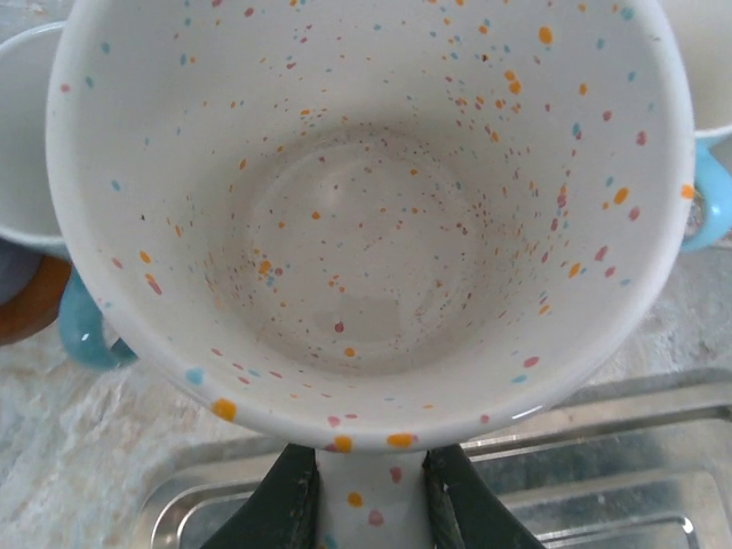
Input: In terms of depth, which comes first from the camera: the spot at pixel <20, 69> or the spot at pixel <678, 142>? Answer in JSON.
Output: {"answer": "spot at pixel <678, 142>"}
Input: Which one is more distant from the lens: the spot at pixel <100, 150> or the spot at pixel <227, 503>? Answer in JSON.
Output: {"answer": "spot at pixel <227, 503>"}
Input: What distance is the spot at pixel <474, 60> from the camera at? In millimetres, please. Answer in JSON.
Output: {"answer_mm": 105}
